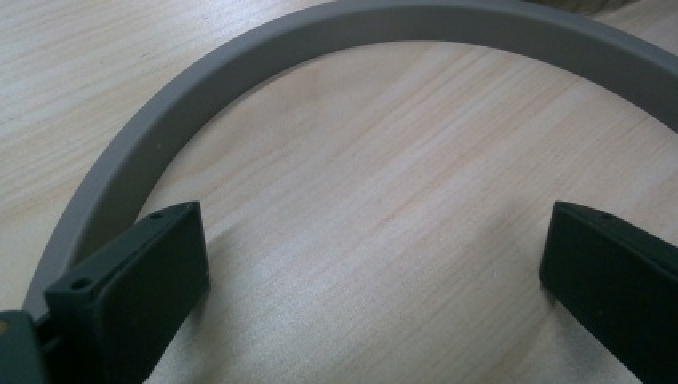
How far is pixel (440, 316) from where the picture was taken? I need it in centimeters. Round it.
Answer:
Depth: 9 cm.
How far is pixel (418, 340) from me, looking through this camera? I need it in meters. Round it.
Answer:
Roughly 0.09 m from the viewpoint.
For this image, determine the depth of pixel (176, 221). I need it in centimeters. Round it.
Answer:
It's 7 cm away.
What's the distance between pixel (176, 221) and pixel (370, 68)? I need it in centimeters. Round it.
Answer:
approx 9 cm
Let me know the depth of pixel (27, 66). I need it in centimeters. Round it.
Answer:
I'd estimate 13 cm.
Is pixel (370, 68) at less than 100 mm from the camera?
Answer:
no
